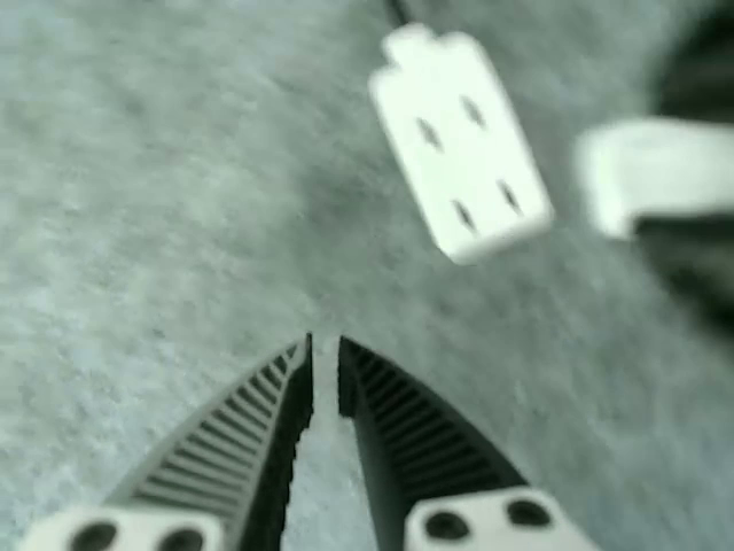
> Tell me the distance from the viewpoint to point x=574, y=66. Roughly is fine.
6 inches or so.
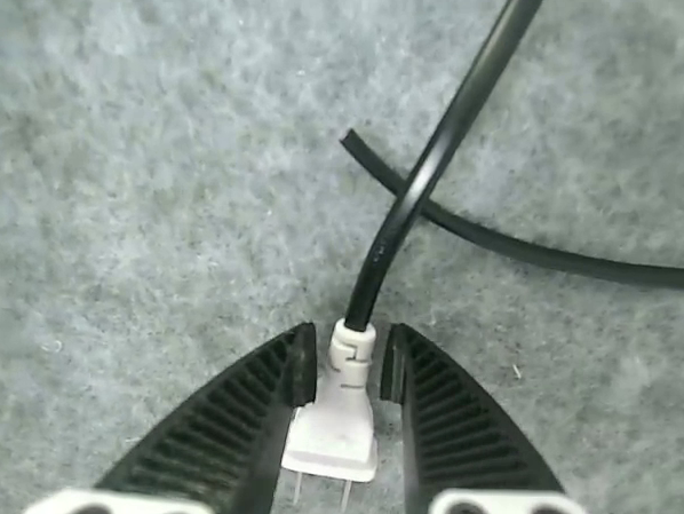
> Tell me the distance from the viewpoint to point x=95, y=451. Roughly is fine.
6 inches or so.
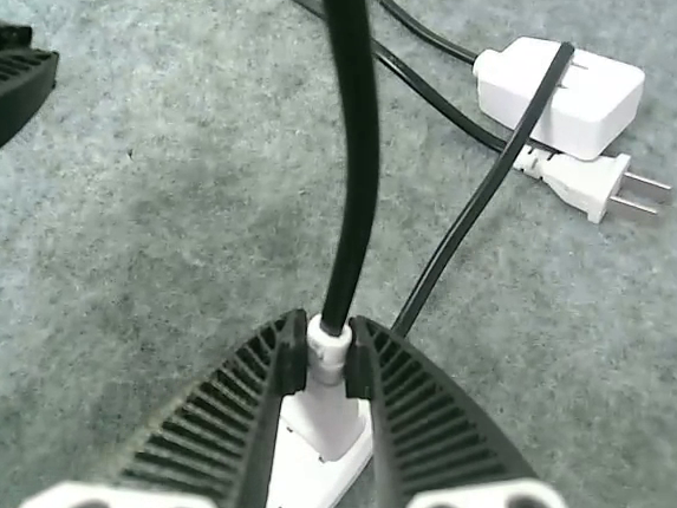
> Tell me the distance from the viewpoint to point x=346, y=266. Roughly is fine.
4 inches or so.
